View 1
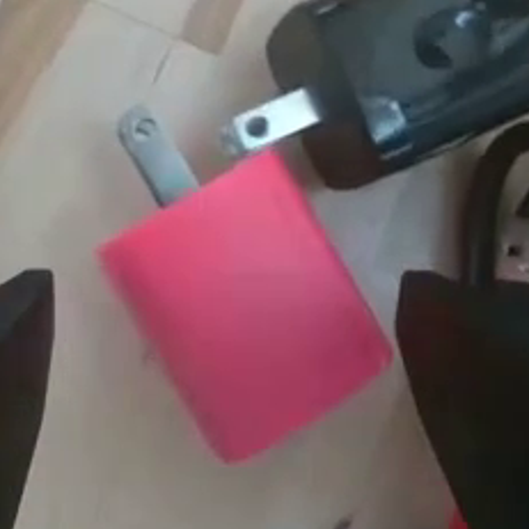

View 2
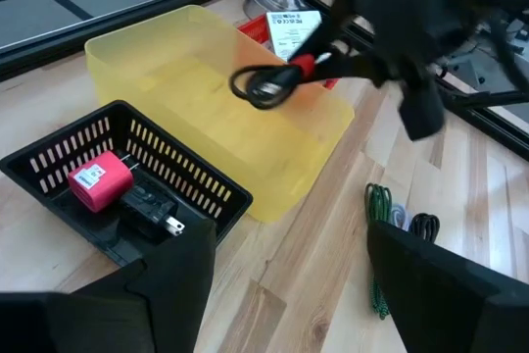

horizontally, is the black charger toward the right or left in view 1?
right
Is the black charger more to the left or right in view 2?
left
